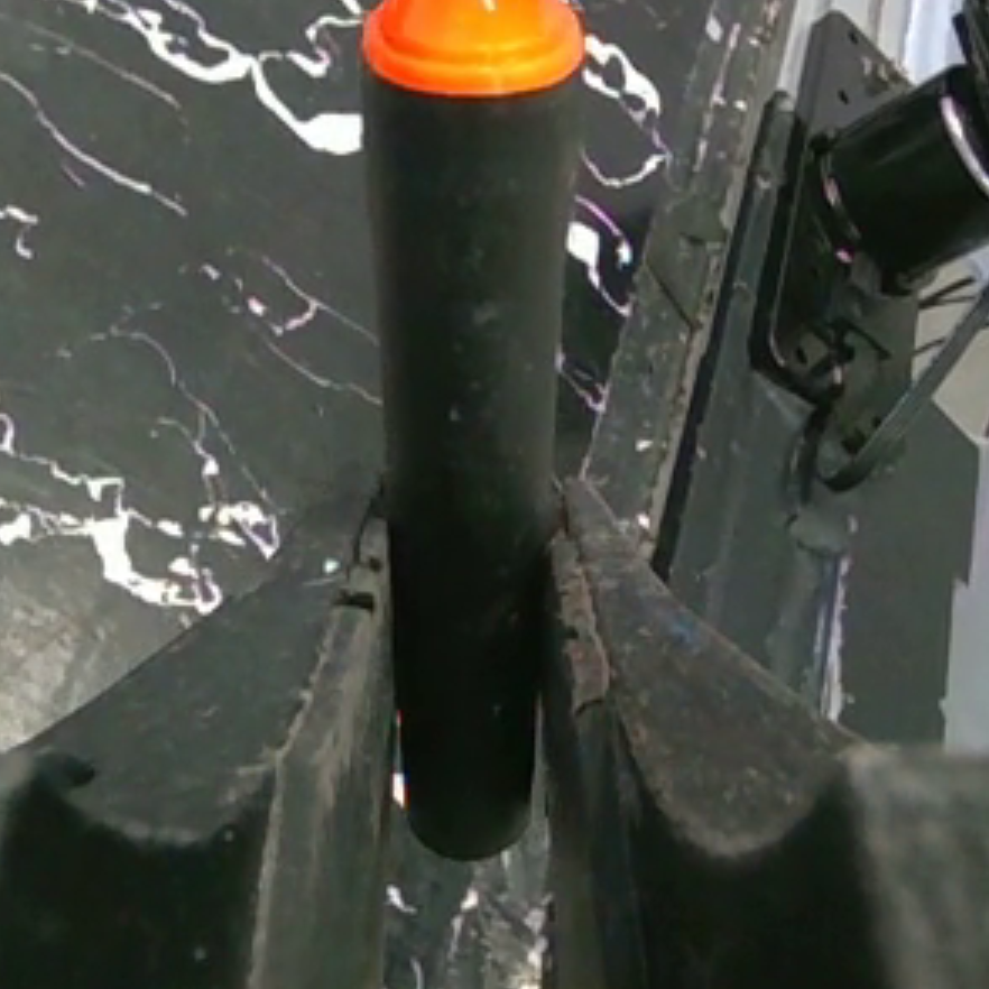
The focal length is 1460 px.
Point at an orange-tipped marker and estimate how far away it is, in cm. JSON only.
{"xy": [472, 38], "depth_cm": 10.1}
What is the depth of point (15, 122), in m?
0.322
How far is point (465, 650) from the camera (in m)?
0.124
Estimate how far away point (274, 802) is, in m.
0.066
